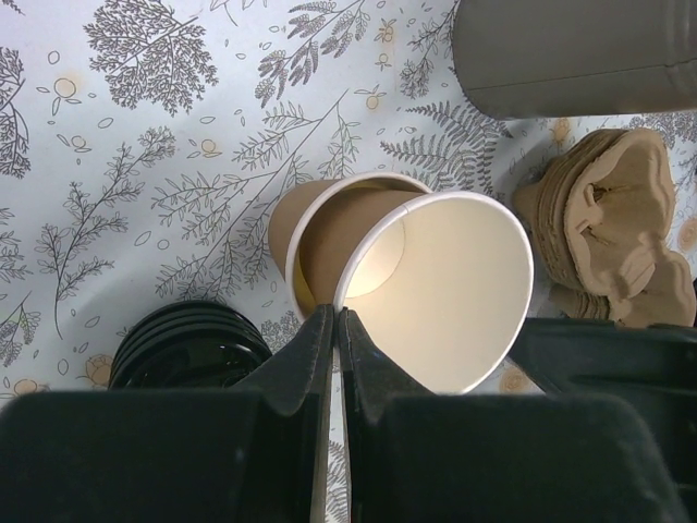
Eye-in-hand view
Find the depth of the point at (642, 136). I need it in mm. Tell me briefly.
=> I'd say 285 mm.
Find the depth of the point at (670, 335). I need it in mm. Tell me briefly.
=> I'd say 176 mm.
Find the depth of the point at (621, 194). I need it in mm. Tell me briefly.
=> I'd say 326 mm.
